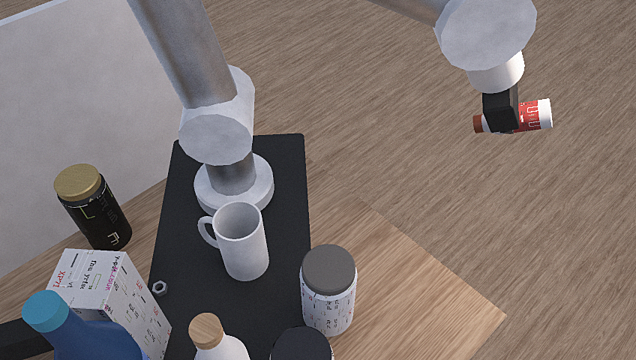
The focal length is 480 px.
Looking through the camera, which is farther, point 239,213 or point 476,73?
point 239,213

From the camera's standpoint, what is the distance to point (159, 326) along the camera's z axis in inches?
25.19

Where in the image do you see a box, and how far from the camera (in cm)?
(112, 295), 50.2 cm

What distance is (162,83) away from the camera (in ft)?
3.83

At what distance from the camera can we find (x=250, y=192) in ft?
2.64

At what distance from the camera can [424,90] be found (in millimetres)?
2441

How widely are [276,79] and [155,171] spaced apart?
1.31 m

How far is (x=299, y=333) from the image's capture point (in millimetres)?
580

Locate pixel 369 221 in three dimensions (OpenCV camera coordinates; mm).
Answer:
(87, 70, 806)

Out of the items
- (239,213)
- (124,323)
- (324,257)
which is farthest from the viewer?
(239,213)

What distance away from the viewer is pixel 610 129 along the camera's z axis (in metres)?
2.25

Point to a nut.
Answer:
(162, 290)

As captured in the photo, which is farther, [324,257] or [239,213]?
[239,213]

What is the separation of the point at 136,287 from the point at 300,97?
6.357 feet

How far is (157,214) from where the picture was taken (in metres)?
0.82

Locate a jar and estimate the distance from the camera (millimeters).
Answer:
(328, 289), 574 millimeters

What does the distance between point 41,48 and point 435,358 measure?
35.40 inches

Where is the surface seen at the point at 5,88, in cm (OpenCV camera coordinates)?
(-60.3, -17.6, 91.9)

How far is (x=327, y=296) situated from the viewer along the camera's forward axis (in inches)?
23.03

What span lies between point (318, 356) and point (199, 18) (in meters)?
0.43
